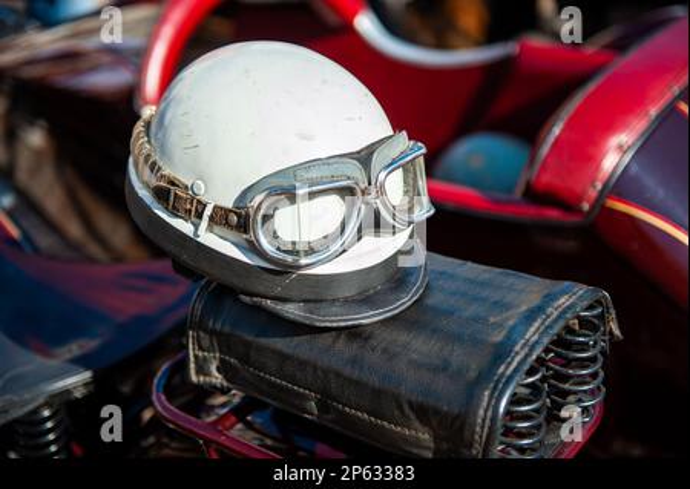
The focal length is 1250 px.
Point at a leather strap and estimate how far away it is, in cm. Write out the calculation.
Position in the image: (178, 187)
Edges: (132, 143), (247, 233)
Span in the image = sqrt((247 - 132)**2 + (233 - 143)**2) = 146 px
Actual span ~ 12.6 cm
Distance from the camera = focal length * actual span / span in the image = 1250 * 12.6 / 146 = 107.9 cm
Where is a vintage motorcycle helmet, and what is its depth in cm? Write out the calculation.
Position in the image: (284, 186)
Edges: (161, 100), (425, 284)
Span in the image = sqrt((425 - 161)**2 + (284 - 100)**2) = 322 px
Actual span ~ 27.5 cm
Distance from the camera = focal length * actual span / span in the image = 1250 * 27.5 / 322 = 106.8 cm
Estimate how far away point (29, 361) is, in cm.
127.9
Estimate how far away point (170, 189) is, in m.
1.07
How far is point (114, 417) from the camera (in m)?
1.26
